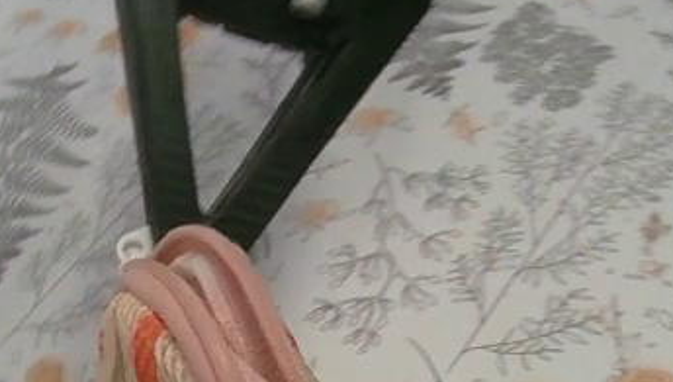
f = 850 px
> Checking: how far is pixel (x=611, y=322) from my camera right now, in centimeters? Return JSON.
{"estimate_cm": 30.4}
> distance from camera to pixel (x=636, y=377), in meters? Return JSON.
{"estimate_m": 0.288}
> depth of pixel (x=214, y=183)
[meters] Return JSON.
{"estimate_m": 0.403}
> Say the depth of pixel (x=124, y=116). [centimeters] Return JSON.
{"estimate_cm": 45.3}
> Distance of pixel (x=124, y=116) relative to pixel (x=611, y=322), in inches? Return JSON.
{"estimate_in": 10.7}
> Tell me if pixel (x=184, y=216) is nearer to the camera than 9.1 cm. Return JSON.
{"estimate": false}
